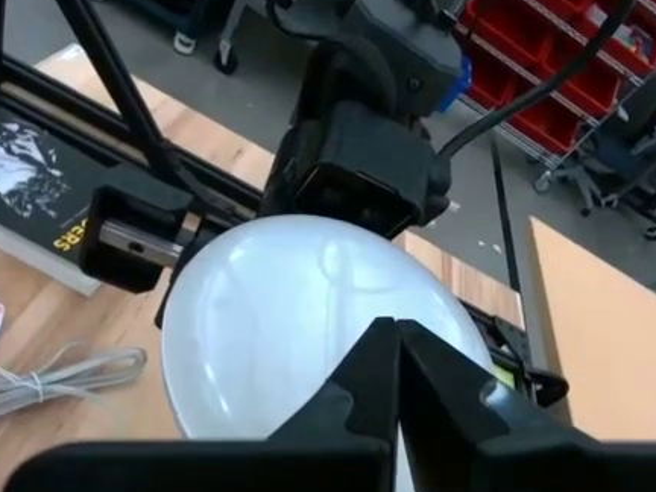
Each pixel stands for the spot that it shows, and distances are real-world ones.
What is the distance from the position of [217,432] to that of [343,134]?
15.7 cm

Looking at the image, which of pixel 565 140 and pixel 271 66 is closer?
pixel 271 66

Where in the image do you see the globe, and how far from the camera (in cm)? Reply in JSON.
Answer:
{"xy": [284, 327], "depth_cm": 11.8}

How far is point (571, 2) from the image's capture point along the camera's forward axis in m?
2.499

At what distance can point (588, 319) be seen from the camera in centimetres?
78.1

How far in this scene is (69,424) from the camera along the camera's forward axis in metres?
0.360

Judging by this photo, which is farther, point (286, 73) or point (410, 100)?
point (286, 73)

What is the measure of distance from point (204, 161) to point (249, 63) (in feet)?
6.395

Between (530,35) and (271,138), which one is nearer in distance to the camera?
(271,138)

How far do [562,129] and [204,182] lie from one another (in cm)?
282.4

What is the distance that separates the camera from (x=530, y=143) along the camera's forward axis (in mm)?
2886

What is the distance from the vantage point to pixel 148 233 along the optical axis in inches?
7.71

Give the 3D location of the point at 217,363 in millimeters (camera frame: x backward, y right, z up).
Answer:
(-108, -24, -26)

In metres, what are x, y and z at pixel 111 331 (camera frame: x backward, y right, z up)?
(-0.418, -0.183, -0.073)

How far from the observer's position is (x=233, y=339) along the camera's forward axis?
0.113 m

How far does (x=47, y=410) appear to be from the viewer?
35.9cm

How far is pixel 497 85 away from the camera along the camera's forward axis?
281.7 centimetres

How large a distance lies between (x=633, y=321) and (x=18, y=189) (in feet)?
3.109
